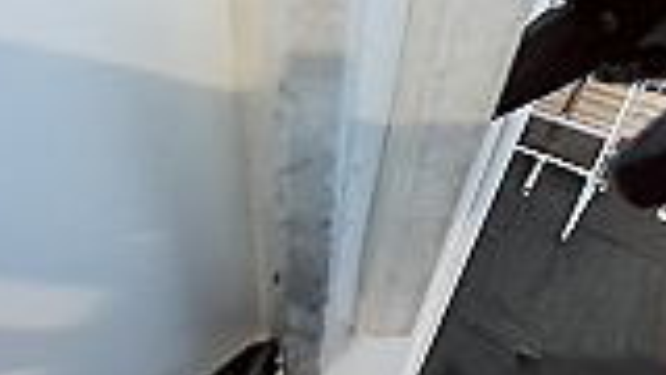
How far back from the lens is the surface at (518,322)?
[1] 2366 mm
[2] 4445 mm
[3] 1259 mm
[3]
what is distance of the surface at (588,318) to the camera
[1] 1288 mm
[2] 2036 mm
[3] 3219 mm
[1]
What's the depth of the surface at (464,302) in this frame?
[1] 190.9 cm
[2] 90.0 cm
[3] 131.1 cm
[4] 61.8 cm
[3]
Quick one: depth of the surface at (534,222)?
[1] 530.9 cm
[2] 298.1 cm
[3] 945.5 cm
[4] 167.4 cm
[4]
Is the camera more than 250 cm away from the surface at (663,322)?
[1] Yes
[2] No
[2]
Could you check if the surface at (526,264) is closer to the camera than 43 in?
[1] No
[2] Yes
[1]
